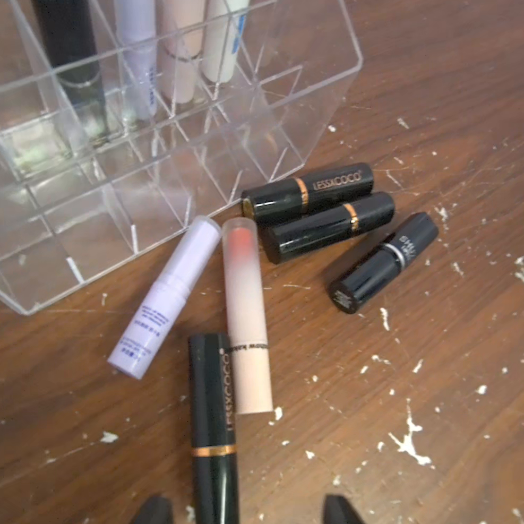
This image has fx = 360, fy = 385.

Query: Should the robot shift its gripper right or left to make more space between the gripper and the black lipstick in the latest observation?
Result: left
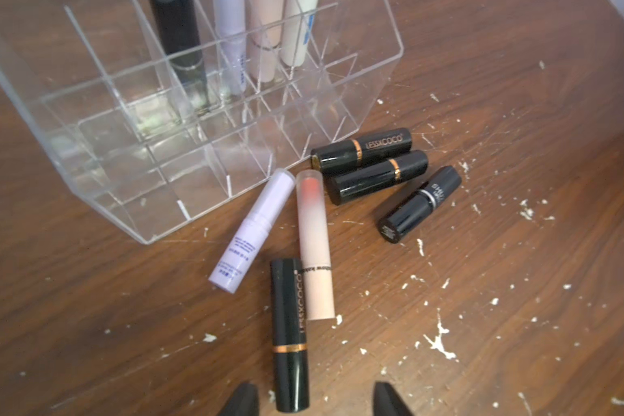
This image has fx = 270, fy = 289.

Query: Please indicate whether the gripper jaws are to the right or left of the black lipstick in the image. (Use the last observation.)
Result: left
